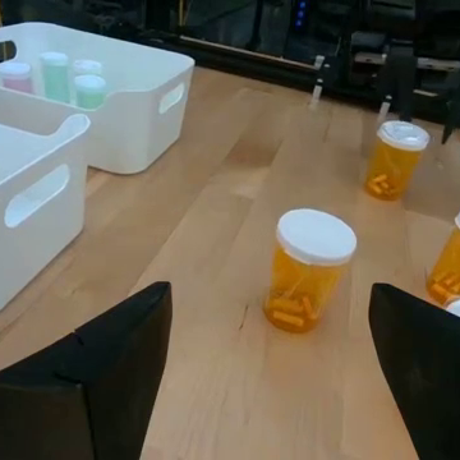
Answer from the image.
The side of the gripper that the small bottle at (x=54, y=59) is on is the left.
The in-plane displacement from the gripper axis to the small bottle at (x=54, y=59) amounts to 7.4 inches left and 3.1 inches up.
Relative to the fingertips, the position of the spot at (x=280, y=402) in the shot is lower.
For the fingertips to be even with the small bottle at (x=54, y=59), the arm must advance 13.5 inches.
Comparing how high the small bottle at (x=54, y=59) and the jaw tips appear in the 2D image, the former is higher.
